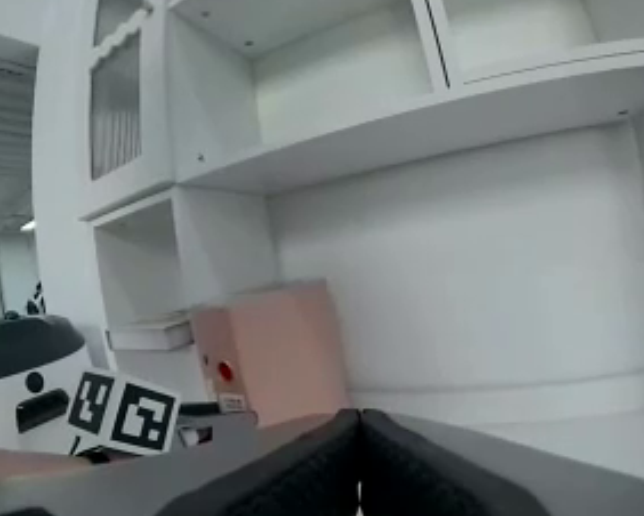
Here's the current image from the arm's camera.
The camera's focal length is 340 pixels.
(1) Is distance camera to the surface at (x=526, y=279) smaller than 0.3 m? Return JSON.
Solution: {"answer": false}
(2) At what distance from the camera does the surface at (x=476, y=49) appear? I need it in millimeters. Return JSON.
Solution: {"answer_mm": 500}
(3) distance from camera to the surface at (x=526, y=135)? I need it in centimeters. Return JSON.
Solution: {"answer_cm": 47.8}
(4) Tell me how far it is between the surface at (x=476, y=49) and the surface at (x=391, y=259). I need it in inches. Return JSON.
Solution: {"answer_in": 16.1}
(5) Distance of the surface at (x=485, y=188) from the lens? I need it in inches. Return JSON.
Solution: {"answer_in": 20.9}
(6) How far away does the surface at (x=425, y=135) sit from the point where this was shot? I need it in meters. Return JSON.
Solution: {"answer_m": 0.433}
